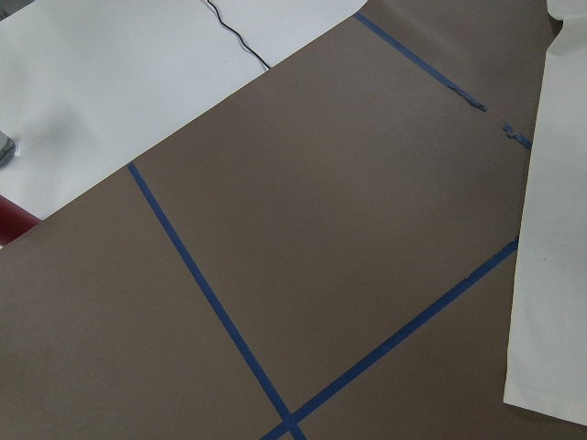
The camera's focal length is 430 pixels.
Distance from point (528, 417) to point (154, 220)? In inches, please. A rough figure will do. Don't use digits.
eighteen inches

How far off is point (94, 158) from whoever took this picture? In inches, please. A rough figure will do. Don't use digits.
thirty inches

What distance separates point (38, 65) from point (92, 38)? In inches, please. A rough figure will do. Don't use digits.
five inches

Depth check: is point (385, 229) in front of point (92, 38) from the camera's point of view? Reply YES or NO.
YES

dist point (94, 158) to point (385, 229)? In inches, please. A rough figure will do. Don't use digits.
twenty-one inches

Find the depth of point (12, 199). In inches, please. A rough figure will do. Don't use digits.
twenty-nine inches

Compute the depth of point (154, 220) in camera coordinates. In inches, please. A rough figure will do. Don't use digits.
twenty-one inches

